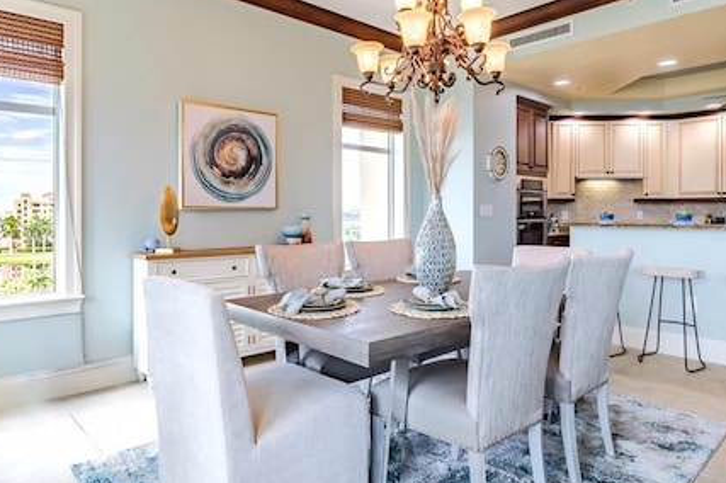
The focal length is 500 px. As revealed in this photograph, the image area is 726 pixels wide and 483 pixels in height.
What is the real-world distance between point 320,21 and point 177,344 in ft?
11.6

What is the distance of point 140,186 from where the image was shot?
3.48 metres

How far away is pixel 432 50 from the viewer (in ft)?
8.22

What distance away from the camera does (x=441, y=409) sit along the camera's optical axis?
178cm

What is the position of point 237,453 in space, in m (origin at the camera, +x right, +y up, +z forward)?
(-0.36, -0.61, 1.51)

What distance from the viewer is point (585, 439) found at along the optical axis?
251cm

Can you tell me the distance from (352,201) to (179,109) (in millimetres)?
1822

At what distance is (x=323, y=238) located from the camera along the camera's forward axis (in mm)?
4549

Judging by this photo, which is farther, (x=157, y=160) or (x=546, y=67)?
(x=546, y=67)

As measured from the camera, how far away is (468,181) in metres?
5.04

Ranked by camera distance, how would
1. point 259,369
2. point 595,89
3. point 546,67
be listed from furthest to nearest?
point 595,89 → point 546,67 → point 259,369

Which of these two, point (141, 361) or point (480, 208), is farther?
point (480, 208)

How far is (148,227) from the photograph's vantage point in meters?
3.54

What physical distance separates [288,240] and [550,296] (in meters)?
2.71

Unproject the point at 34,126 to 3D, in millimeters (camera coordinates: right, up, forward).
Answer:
(-2020, 716, 3141)

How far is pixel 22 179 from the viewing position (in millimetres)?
3126

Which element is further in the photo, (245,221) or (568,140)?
(568,140)

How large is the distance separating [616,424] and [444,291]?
4.32ft

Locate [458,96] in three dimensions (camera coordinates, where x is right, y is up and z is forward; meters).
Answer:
(0.99, 1.52, 5.07)

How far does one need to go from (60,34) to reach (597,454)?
3.82 meters

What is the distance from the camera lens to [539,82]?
5.40 metres

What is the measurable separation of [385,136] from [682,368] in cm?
329

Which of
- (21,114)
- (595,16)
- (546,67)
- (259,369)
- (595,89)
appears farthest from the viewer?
(595,89)
